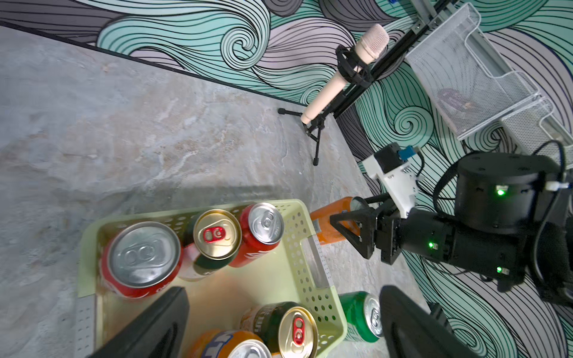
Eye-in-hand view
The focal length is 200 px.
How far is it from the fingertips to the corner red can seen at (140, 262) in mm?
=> 147 millimetres
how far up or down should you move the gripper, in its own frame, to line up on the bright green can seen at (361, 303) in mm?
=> Down: 202 millimetres
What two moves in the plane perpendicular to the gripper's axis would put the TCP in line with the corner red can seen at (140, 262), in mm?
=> Left: 123 millimetres / down: 48 millimetres
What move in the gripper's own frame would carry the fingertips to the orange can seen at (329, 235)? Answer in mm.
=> Right: 85 millimetres / down: 159 millimetres / forward: 225 millimetres
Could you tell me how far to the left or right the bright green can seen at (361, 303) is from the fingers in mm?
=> Right: 119 millimetres
